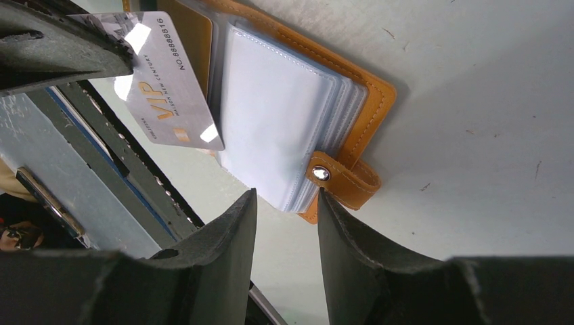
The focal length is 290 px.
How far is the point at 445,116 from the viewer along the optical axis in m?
0.114

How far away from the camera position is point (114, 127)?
26.5 centimetres

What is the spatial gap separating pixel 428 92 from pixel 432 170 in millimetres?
36

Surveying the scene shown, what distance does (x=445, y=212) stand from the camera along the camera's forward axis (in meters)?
0.137

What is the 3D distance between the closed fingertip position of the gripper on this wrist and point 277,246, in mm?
98

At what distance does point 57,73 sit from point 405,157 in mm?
171

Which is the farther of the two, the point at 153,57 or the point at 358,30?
the point at 153,57

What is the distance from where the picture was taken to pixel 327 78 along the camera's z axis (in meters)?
0.115

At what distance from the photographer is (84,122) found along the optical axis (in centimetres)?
29.0

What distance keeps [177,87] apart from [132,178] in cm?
19.8

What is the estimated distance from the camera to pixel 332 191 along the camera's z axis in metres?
0.147

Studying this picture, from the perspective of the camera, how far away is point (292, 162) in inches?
5.84

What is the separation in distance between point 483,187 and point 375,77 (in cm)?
6.5

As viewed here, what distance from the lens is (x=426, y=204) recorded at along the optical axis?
0.459ft

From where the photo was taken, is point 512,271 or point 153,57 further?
point 153,57

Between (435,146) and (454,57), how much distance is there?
0.037 meters

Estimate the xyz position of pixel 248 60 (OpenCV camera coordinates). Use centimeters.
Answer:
(-1.8, -4.5, 13.0)

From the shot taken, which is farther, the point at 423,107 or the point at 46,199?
the point at 46,199

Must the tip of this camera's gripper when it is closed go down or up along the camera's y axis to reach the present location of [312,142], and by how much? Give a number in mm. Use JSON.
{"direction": "up", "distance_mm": 26}

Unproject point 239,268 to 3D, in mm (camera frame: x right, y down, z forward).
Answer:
(-16, 34, 94)

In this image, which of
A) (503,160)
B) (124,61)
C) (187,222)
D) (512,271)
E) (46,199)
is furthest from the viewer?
(46,199)

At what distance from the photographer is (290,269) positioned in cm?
24.2

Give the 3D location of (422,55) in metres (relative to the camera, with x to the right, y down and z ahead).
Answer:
(0.049, -0.039, 0.106)

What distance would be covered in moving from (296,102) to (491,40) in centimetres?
7.2

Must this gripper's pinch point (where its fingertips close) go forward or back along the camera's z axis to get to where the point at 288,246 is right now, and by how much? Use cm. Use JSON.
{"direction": "forward", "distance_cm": 7.5}

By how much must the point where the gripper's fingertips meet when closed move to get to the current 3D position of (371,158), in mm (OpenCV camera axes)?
(41, -19, -7)

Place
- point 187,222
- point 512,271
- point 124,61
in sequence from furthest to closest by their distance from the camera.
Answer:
1. point 187,222
2. point 124,61
3. point 512,271
